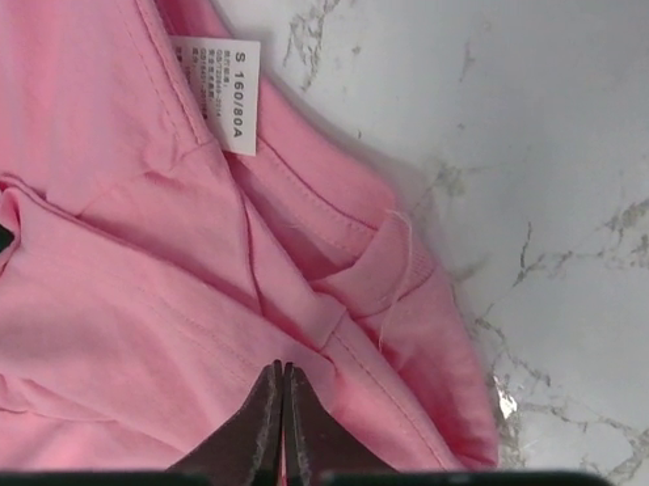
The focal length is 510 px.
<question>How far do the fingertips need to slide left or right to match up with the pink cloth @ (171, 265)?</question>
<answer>1.5 inches left.</answer>
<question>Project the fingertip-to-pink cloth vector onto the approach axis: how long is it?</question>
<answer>Roughly 1.6 inches.</answer>
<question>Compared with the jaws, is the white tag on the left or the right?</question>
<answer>Looks like left.</answer>
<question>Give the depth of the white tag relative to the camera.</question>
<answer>Maybe 5.8 inches.</answer>
